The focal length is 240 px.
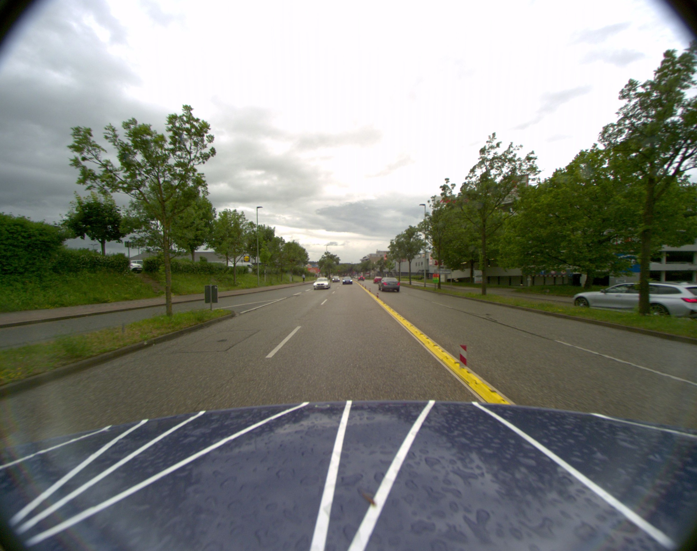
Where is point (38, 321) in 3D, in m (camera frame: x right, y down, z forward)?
(-10.74, 1.48, 8.44)

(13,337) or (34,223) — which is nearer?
(13,337)

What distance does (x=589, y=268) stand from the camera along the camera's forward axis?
18906 millimetres

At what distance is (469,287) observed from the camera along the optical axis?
3330 cm

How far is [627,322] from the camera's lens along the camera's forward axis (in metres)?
7.74

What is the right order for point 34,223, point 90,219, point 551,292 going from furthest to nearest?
point 551,292, point 90,219, point 34,223

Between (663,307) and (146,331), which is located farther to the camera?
(663,307)

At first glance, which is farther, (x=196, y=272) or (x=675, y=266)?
(x=675, y=266)

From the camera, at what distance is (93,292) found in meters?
13.4

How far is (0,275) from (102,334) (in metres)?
9.32

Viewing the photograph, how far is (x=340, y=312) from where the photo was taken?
11.2 meters

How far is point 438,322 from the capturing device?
28.4 feet

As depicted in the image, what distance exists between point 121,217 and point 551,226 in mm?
35180

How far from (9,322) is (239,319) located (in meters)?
7.03

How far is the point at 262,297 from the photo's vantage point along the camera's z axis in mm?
19362

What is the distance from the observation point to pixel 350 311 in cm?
1162

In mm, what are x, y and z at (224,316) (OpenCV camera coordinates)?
(-5078, 1552, 9916)

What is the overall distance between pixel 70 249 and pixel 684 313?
28.1 m

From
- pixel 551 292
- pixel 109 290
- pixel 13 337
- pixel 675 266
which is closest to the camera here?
pixel 13 337

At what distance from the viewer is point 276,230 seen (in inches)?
2107

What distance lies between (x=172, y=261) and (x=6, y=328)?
601 inches

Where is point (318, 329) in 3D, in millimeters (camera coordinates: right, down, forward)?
(-991, 1625, 7757)

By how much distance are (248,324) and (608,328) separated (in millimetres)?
11976
